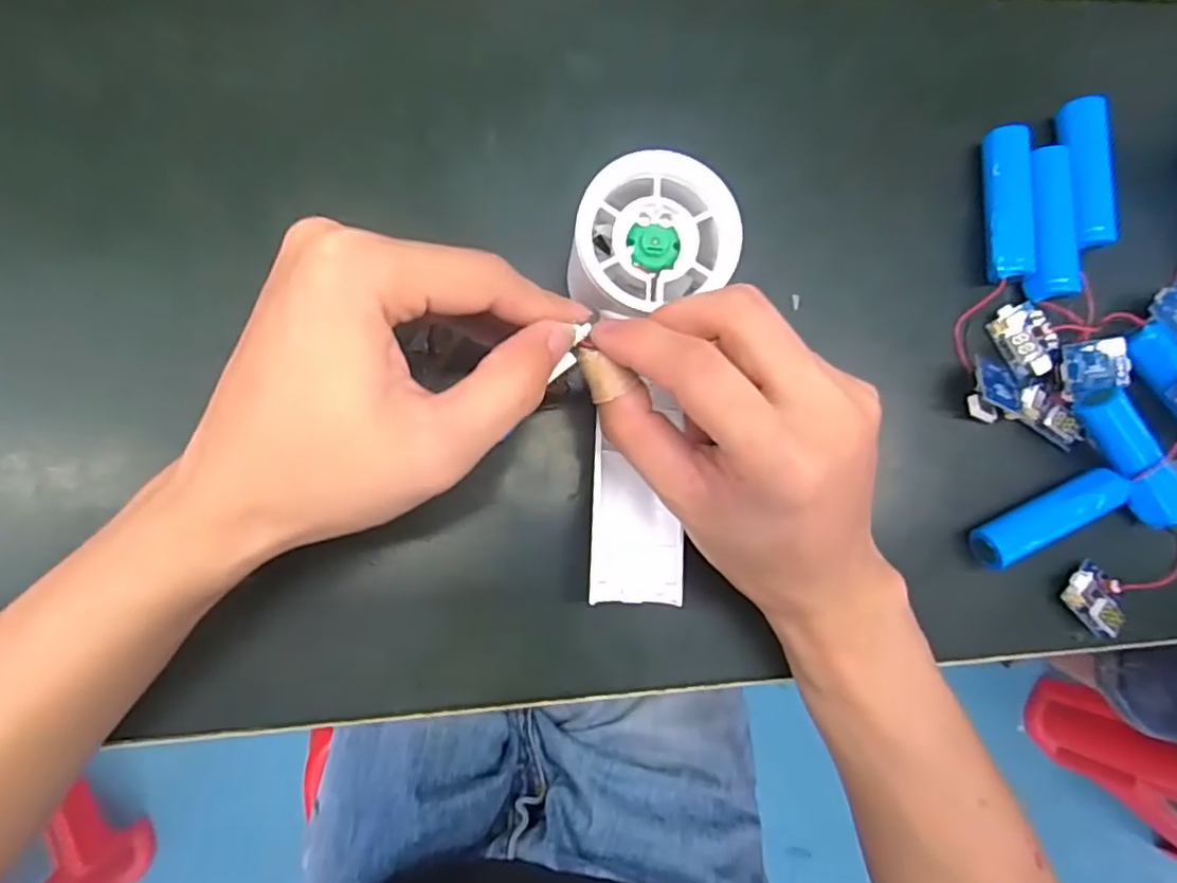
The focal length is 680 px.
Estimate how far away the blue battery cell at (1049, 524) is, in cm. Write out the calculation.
Edges: (976, 560), (1131, 480)
Real span ≈ 7.4 cm
Apparent span = √((1131 - 976)² + (560 - 480)²) = 174 px
Distance = focal length × real span / apparent span = 680 × 7.4 / 174 = 28.9 cm
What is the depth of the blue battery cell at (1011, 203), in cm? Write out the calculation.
Edges: (1004, 125), (1011, 279)
Real span ≈ 6.8 cm
Apparent span = √((1011 - 1004)² + (279 - 125)²) = 154 px
Distance = focal length × real span / apparent span = 680 × 6.8 / 154 = 30.0 cm
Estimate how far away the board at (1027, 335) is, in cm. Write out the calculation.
Edges: (1005, 305), (1047, 373)
Real span ≈ 3.6 cm
Apparent span = √((1047 - 1005)² + (373 - 305)²) = 80 px
Distance = focal length × real span / apparent span = 680 × 3.6 / 80 = 30.6 cm
